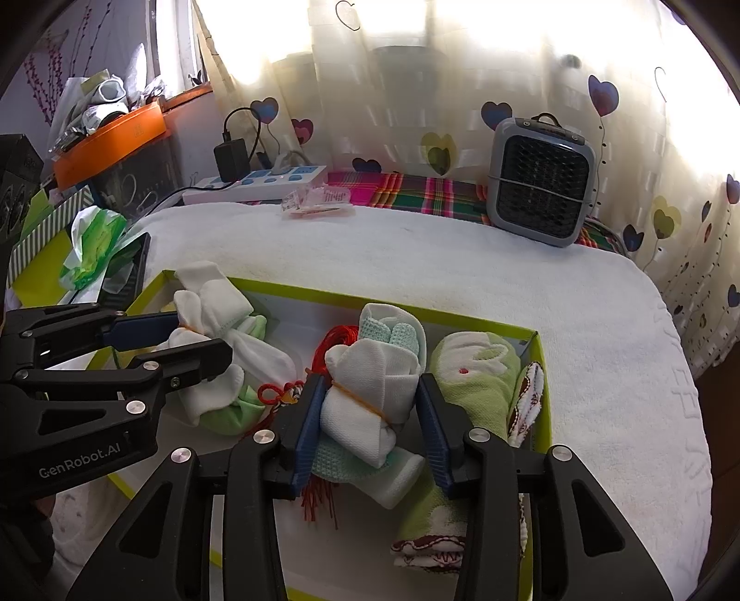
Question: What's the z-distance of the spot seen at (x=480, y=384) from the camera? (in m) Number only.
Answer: 0.106

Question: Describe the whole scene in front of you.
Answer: A shallow box with a yellow-green rim sits on a white cloth-covered surface, holding bundled white and green fabric items and a red tasselled cord. Black gripper jaws reach in from the left and from below, with the lower pair around a white and pale green bundle. Behind the box are a power strip, a small grey heater-like device on a plaid cloth, and a bright curtain printed with hearts.

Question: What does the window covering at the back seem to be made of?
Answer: Thin, light-coloured fabric

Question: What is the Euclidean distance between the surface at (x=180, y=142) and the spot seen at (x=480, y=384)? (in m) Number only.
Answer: 0.683

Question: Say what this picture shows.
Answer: Black robot grippers are reaching into an open box of bundled cloth items on a white-covered surface in front of a heart-patterned curtain.

